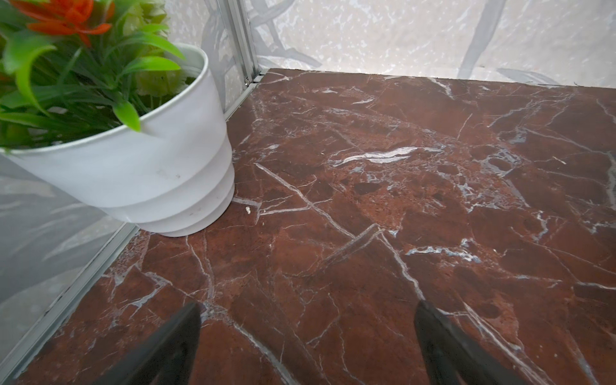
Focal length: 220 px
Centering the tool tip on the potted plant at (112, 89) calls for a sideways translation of 9.7 cm to the left.
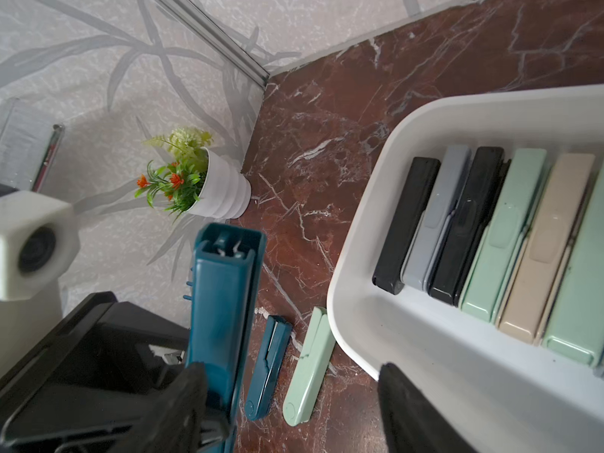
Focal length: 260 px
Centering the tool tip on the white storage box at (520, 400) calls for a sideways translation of 18.9 cm to the right.
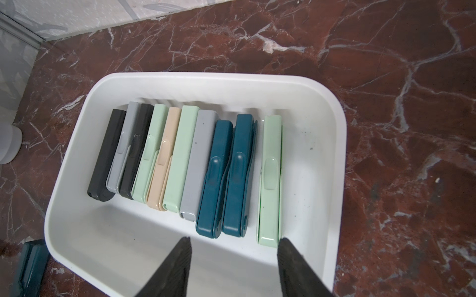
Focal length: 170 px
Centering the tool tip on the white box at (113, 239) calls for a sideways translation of 18.8 cm to the left.
